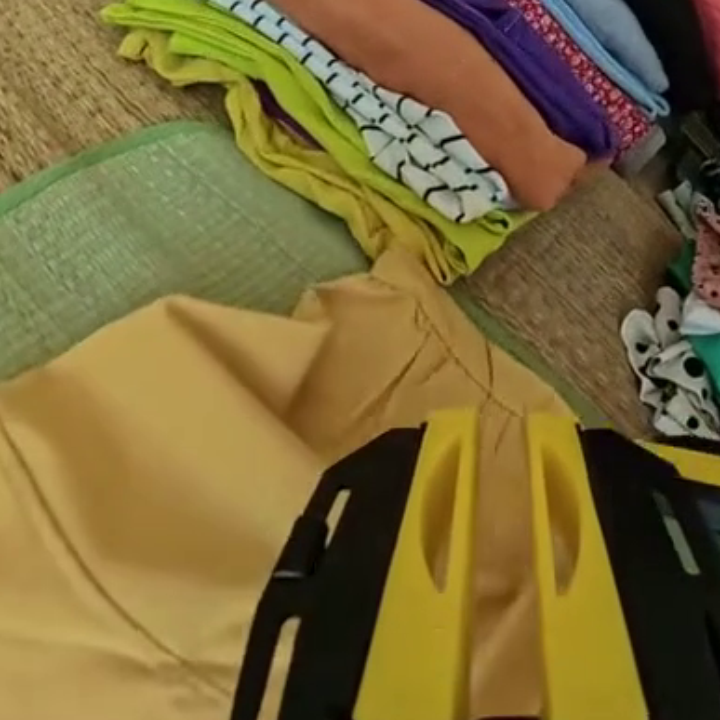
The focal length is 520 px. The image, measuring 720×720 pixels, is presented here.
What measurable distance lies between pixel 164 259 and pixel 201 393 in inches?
4.27

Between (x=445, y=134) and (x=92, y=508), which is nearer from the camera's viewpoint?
(x=92, y=508)

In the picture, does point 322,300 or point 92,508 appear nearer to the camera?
point 92,508

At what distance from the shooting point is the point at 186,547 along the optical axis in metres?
0.211

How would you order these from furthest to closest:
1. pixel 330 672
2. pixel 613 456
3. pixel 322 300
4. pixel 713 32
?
1. pixel 713 32
2. pixel 322 300
3. pixel 613 456
4. pixel 330 672

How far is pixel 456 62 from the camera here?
322mm

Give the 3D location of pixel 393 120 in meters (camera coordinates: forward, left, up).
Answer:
(0.341, -0.016, 0.162)

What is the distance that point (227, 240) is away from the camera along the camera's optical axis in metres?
0.334

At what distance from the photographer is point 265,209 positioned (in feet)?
1.178

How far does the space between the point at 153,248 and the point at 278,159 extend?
0.118 metres

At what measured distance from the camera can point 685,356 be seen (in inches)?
16.10

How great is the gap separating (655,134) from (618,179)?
0.283ft

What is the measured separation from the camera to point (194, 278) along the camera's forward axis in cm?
31.1

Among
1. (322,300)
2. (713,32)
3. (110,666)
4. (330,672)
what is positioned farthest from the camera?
(713,32)

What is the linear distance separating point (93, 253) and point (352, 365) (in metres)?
0.168

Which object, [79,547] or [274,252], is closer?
[79,547]

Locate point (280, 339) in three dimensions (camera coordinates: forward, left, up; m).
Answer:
(0.268, 0.040, 0.011)

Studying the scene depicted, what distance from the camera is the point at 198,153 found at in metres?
0.364

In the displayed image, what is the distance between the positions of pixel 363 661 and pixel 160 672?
15.9 cm

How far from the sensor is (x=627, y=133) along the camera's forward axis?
0.609 meters

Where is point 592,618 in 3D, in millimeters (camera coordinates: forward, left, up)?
(65, -33, -38)

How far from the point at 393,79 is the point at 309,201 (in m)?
0.103

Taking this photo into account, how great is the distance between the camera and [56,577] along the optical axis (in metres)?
0.185
